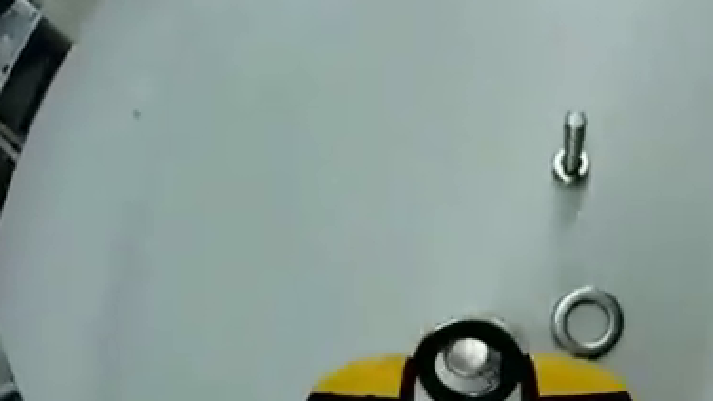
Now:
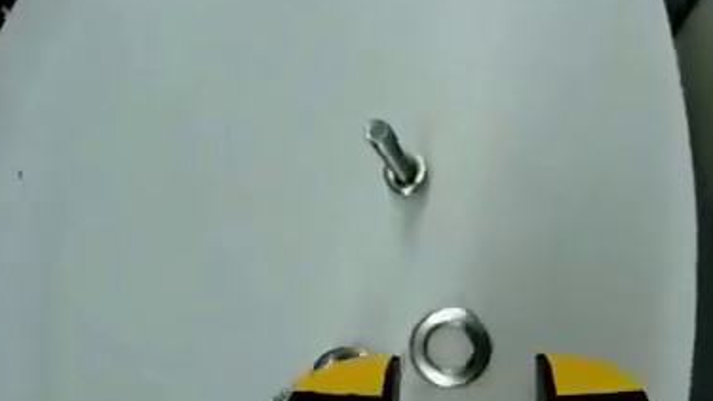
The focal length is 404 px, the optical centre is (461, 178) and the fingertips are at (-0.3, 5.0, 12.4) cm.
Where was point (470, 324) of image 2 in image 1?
[610, 306]
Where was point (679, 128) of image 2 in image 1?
out of view
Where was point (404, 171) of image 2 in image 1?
[572, 163]
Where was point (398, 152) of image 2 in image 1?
[578, 144]
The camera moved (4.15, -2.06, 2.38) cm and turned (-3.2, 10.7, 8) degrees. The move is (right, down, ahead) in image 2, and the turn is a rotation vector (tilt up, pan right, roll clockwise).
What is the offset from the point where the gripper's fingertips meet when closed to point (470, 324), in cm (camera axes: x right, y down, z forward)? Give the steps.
In image 1: (610, 306)
Lens distortion: too large to triangulate
Depth ≈ 17.8 cm
Right of the camera ≈ 0.4 cm
Down from the camera ≈ 6.7 cm
Offset = (right, down, depth) − fingertips = (0.4, 6.7, 17.8) − (-0.3, 5.0, 12.4) = (0.7, 1.7, 5.4) cm
Would the fingertips close on that exact spot? no
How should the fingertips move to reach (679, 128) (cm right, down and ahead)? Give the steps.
In image 1: out of view, so can't triangulate
Depth ≈ 20.0 cm
Right of the camera ≈ 12.2 cm
Down from the camera ≈ -2.8 cm
Offset = (right, down, depth) − fingertips = (12.2, -2.8, 20.0) − (-0.3, 5.0, 12.4) = (12.5, -7.8, 7.6) cm
Would the fingertips close on that exact spot? no
